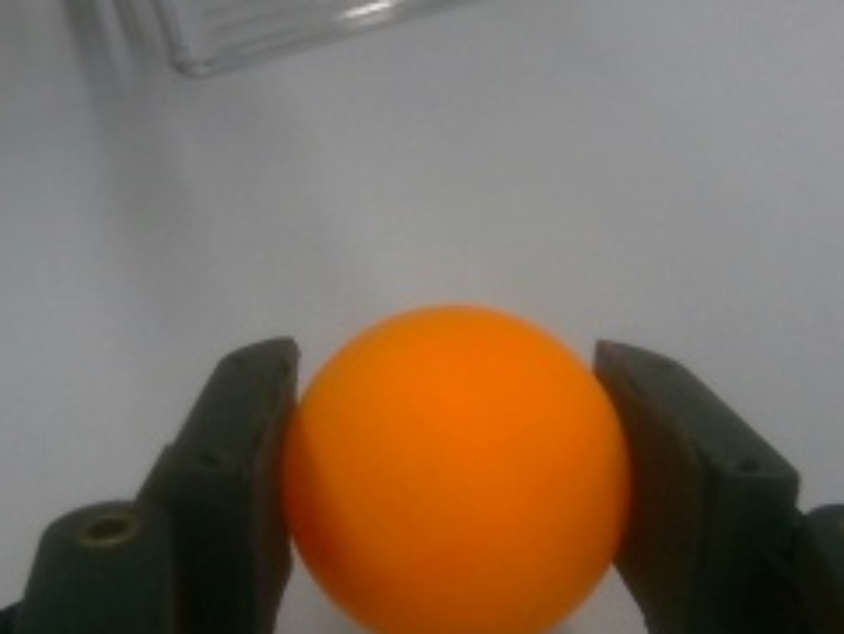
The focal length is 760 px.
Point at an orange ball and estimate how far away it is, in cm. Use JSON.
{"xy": [453, 457], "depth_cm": 6.3}
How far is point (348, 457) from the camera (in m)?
0.068
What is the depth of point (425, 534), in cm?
6.2
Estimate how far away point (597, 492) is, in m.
0.069
